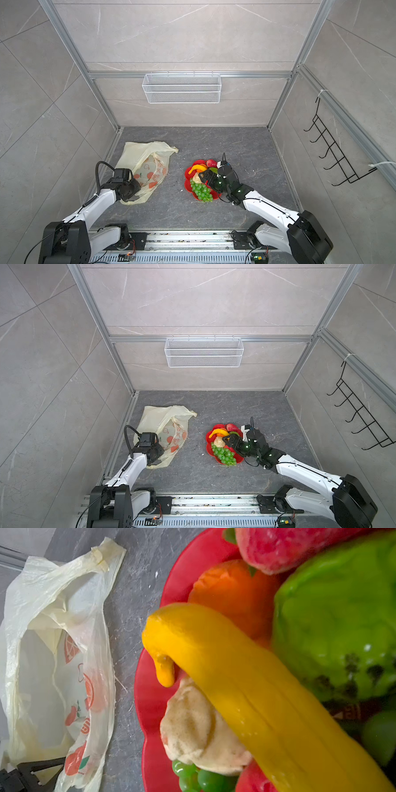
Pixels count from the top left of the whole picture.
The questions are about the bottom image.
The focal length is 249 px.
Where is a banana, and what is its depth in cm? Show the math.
Location: (267, 725)
Opposite edges: (274, 785), (337, 722)
Span in pixels = √((337 − 274)² + (785 − 722)²) = 89 px
Actual span ≈ 3.1 cm
Distance = focal length × actual span ÷ span in pixels = 249 × 3.1 ÷ 89 = 8.7 cm
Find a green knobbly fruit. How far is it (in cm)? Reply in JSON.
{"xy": [379, 614], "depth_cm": 8.6}
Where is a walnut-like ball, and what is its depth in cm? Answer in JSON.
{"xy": [198, 729], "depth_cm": 13.9}
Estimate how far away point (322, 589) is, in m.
0.099
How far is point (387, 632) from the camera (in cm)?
8.4
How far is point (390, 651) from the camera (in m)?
0.085
